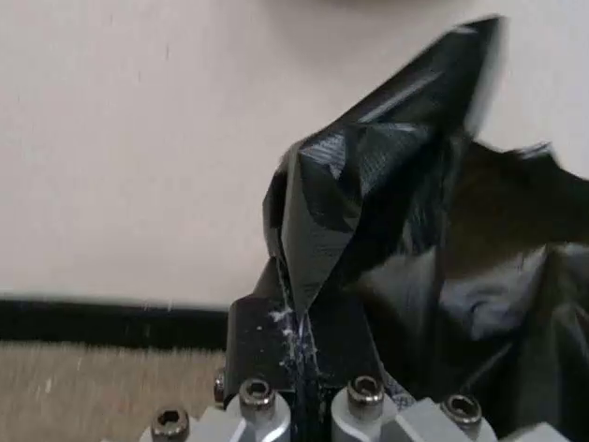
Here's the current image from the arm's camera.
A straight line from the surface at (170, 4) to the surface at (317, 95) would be 16.0 centimetres long.
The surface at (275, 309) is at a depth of 13.6 centimetres.
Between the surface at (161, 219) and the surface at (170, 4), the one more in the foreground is the surface at (170, 4).
